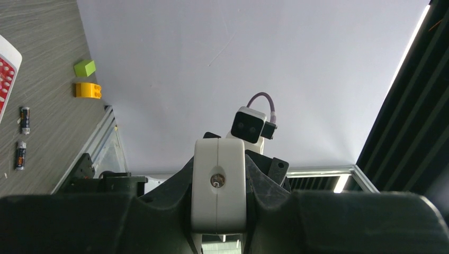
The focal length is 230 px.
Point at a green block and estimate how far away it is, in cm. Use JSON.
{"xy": [84, 67], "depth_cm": 50.8}
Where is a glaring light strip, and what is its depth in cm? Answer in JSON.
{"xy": [418, 25], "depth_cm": 66.6}
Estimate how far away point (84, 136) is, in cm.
55.1
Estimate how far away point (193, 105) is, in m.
0.732
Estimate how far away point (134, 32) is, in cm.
58.8
